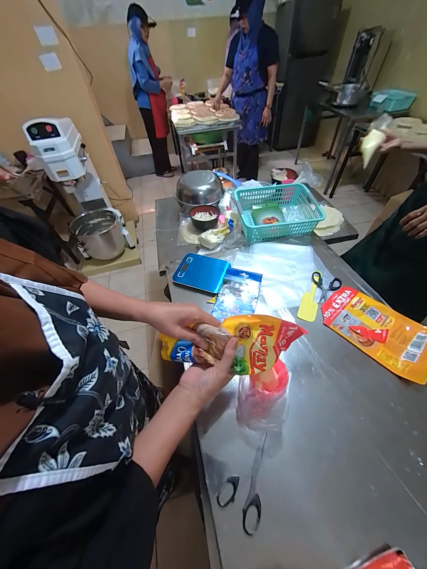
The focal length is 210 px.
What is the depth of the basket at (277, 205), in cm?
86.2
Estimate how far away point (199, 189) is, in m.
1.013
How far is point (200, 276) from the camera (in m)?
0.697
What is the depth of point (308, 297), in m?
0.632
